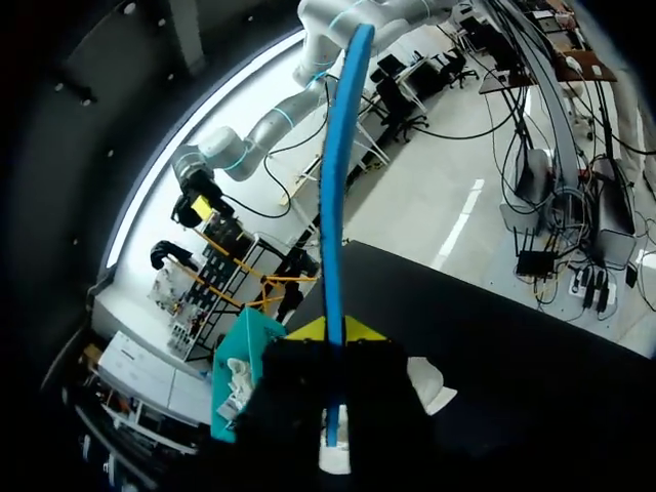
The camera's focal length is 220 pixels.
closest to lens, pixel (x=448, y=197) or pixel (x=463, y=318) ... pixel (x=463, y=318)
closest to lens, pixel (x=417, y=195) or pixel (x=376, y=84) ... pixel (x=417, y=195)
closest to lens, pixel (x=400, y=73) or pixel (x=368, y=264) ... pixel (x=368, y=264)
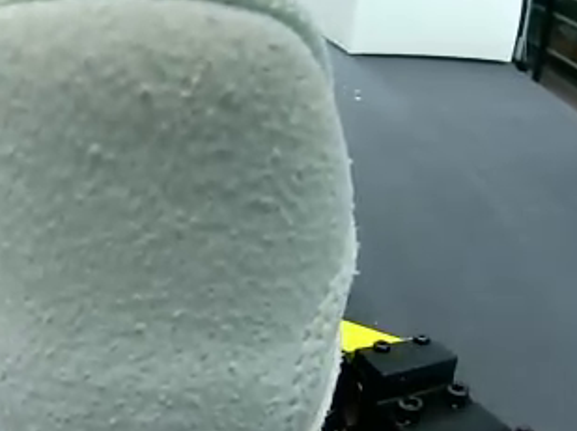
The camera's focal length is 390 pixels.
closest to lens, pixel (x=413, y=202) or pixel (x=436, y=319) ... pixel (x=436, y=319)
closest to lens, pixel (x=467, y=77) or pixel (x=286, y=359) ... pixel (x=286, y=359)
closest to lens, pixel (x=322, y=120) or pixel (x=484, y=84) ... pixel (x=322, y=120)
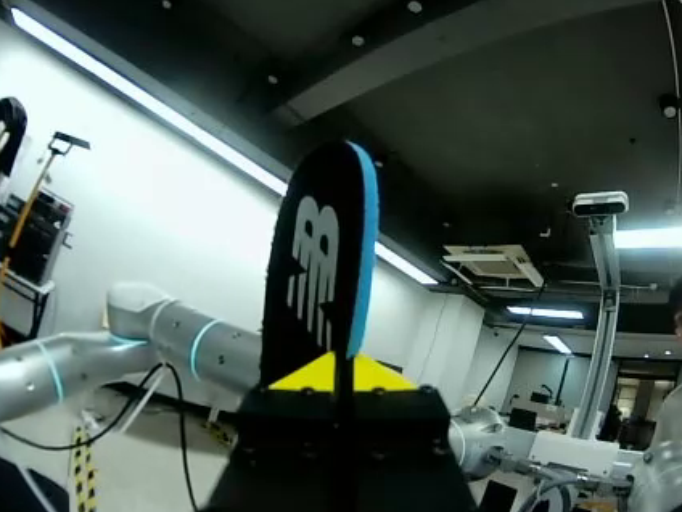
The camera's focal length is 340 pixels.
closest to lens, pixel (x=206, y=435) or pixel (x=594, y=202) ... pixel (x=594, y=202)
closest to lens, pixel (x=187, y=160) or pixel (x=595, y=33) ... pixel (x=595, y=33)
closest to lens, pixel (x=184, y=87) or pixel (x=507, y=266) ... pixel (x=184, y=87)
